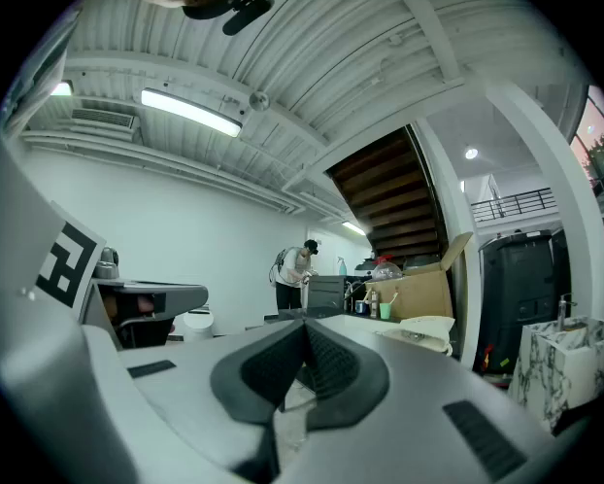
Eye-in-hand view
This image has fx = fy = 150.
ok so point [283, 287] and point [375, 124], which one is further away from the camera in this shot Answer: point [283, 287]
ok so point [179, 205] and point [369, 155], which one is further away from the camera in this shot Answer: point [179, 205]
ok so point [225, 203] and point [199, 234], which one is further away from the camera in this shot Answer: point [225, 203]
